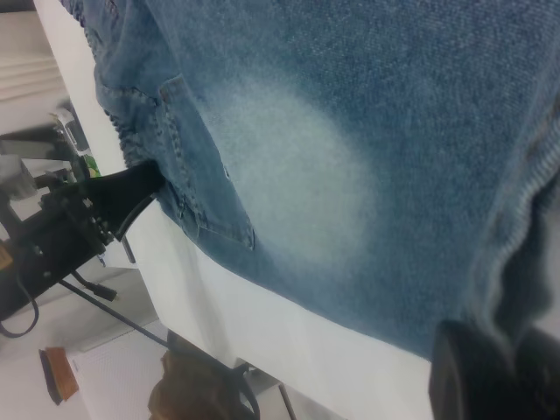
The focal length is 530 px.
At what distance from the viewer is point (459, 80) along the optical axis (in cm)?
16.3

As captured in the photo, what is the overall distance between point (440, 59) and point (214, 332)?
48.8cm

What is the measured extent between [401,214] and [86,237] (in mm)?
321

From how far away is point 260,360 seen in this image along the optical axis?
1.640 feet

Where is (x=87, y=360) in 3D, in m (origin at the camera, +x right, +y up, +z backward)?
(-0.885, -0.691, -2.532)

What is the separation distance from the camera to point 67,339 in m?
2.623

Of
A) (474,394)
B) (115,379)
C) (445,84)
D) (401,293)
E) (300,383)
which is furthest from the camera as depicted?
(115,379)

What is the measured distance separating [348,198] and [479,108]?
0.079 m

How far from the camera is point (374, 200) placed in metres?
0.218

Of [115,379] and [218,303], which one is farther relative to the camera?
[115,379]

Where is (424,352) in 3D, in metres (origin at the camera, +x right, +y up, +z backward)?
(0.059, -0.055, -0.212)

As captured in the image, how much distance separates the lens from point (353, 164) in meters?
0.219

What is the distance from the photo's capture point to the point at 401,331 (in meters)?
0.223

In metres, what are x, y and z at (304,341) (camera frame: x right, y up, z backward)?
(0.021, -0.095, -0.396)

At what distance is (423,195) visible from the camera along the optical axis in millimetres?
193

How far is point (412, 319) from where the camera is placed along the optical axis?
216mm

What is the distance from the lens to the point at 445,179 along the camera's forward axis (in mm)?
181

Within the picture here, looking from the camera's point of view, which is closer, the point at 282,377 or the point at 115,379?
the point at 282,377

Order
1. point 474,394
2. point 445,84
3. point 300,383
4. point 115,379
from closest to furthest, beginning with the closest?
point 474,394
point 445,84
point 300,383
point 115,379

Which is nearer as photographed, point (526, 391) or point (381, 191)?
point (526, 391)

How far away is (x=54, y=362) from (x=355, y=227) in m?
2.624

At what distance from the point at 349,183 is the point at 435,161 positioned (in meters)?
0.050
